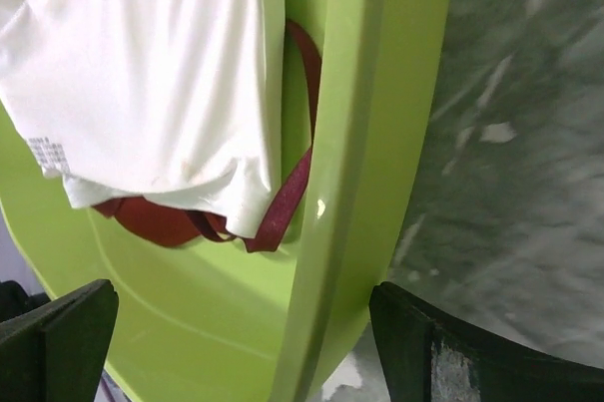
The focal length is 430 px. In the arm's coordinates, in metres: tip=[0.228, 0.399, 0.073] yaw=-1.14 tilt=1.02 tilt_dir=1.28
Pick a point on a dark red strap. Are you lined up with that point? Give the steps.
Dark red strap: pixel (268, 239)
Where the gripper would land, going straight down: (357, 256)
Offset right in the picture ~ -0.036 m
Offset up in the picture ~ 0.002 m
Picture right, in the arm's axes = (cos(yaw), sin(yaw)) = (cos(-1.14), sin(-1.14)) = (0.418, -0.909)
Picture up, in the arm's axes = (-sin(yaw), cos(yaw)) = (0.909, 0.418)
Move = offset right * picture right + offset up * picture up = -0.036 * (0.418, -0.909) + 0.002 * (0.909, 0.418) = (-0.013, 0.034) m
Target = tip + move = (0.228, 0.399) + (-0.013, 0.034) = (0.215, 0.433) m
Length of the move = sqrt((-0.013)**2 + 0.034**2) = 0.036 m
Lined up (within 0.02 m)? 0.036 >= 0.02, so no
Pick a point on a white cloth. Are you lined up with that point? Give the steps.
White cloth: pixel (138, 82)
Where the gripper would land, going straight down: (357, 256)
Offset right in the picture ~ -0.087 m
Offset up in the picture ~ 0.073 m
Picture right, in the arm's axes = (cos(yaw), sin(yaw)) = (cos(-1.14), sin(-1.14)) = (0.418, -0.909)
Picture up, in the arm's axes = (-sin(yaw), cos(yaw)) = (0.909, 0.418)
Move = offset right * picture right + offset up * picture up = -0.087 * (0.418, -0.909) + 0.073 * (0.909, 0.418) = (0.030, 0.110) m
Target = tip + move = (0.228, 0.399) + (0.030, 0.110) = (0.258, 0.509) m
Length of the move = sqrt(0.030**2 + 0.110**2) = 0.114 m
Lined up (within 0.02 m)? 0.114 >= 0.02, so no
